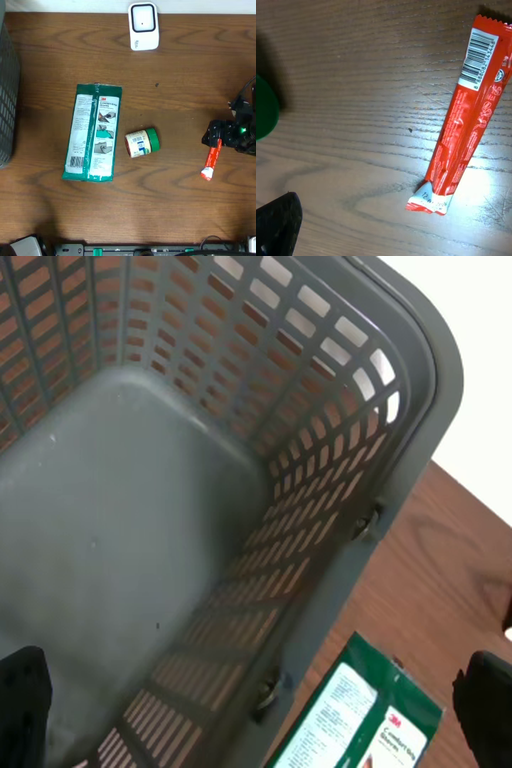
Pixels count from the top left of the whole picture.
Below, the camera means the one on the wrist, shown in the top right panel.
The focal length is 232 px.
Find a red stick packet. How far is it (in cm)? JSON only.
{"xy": [473, 121], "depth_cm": 15.0}
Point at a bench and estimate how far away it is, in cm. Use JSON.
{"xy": [330, 156], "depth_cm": 22.0}
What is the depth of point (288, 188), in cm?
26.1
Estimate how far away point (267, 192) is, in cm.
27.8
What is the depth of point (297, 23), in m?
0.18
